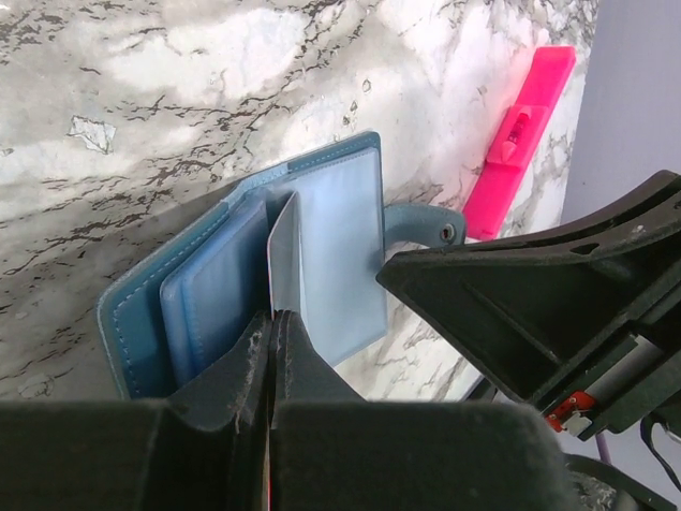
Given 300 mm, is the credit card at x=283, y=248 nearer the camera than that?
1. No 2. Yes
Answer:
2. Yes
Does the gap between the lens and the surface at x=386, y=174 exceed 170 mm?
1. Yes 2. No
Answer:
1. Yes
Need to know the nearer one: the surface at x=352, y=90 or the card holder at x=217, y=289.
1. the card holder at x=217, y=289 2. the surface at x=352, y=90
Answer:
1. the card holder at x=217, y=289
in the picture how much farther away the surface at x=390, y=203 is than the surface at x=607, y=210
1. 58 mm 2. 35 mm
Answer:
2. 35 mm
